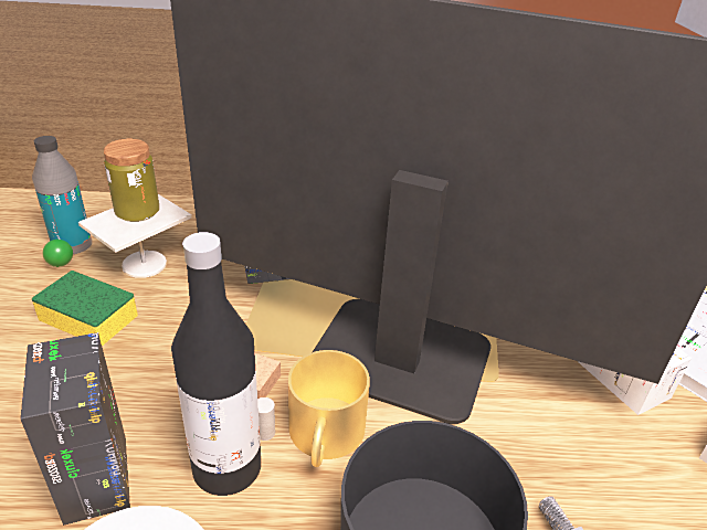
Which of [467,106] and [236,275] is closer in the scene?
[467,106]

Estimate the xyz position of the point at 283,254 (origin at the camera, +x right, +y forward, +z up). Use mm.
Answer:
(-91, 813, 14)

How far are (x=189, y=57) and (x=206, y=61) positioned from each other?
0.021 metres

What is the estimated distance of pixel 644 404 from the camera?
2.538 ft

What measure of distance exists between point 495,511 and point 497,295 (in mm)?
235

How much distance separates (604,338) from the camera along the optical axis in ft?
2.305

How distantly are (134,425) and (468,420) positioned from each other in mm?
400

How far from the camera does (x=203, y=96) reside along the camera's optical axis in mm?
724

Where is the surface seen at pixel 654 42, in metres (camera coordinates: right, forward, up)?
(0.254, 0.526, 0.188)

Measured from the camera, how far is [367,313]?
2.948ft

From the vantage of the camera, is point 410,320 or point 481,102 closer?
point 481,102

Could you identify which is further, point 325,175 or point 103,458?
point 325,175

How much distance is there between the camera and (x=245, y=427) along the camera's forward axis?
2.032 feet

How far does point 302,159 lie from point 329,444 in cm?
32.4

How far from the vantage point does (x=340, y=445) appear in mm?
698

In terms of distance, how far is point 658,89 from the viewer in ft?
1.786

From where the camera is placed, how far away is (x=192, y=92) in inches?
28.60

